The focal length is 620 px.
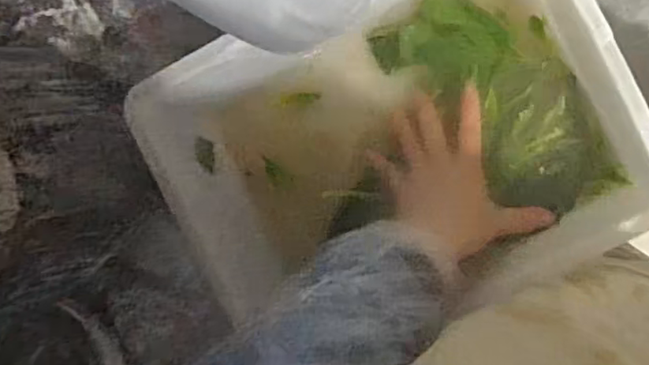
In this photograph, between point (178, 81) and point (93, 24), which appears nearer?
point (178, 81)

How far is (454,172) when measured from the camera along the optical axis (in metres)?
0.504

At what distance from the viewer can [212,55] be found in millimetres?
501

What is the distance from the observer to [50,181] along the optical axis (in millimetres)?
485

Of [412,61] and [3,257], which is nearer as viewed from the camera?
[3,257]

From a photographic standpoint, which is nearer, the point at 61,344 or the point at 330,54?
the point at 330,54

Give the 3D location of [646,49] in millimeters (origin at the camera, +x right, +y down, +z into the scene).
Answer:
(275, -113, 490)

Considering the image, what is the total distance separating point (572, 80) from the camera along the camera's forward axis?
482 mm

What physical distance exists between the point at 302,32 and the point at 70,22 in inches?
13.95

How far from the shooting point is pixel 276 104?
57.4 cm

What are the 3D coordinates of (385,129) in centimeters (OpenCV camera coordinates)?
(5.6, -4.8, 55.8)

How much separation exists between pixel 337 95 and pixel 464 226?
0.169 metres

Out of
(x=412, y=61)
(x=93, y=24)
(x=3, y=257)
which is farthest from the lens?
(x=93, y=24)

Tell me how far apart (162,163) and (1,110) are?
0.372 ft

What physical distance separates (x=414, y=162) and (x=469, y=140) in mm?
51

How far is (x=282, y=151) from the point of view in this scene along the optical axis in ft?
1.924

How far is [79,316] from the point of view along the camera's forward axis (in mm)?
616

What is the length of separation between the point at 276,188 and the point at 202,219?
0.324ft

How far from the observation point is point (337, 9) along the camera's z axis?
14.88 inches

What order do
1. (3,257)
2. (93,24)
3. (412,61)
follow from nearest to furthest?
(3,257)
(412,61)
(93,24)

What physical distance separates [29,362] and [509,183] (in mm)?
478

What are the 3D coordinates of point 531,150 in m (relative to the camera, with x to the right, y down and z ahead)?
(0.172, -0.026, 0.496)

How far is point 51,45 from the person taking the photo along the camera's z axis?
63.9 cm
